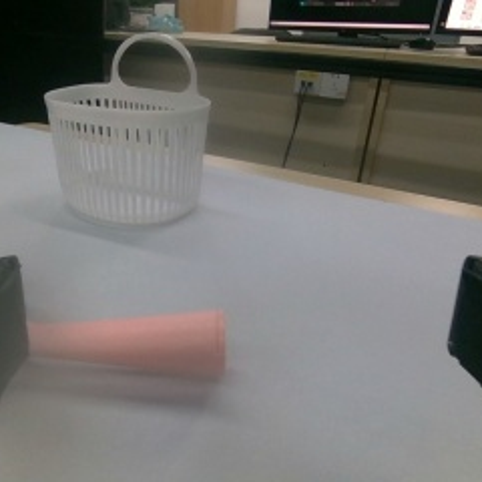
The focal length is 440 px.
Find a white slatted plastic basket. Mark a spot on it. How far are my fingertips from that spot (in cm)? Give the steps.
Where the fingertips would meet: pixel (232, 265), depth ~ 11.2 cm
White slatted plastic basket: pixel (129, 131), depth ~ 31.5 cm
Forward = object depth - fingertip depth = 31.5 - 11.2 = 20.3 cm
Right of the fingertips ~ -5.8 cm
Down from the fingertips ~ -8.5 cm
Straight-line distance = sqrt(forward**2 + right**2 + down**2) = sqrt(20.3**2 + (-5.8)**2 + (-8.5)**2) = 22.8 cm
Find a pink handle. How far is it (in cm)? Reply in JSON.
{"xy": [171, 344], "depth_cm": 19.2}
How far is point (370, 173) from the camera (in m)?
1.483
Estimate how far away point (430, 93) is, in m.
1.301
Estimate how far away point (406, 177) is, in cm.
143.2
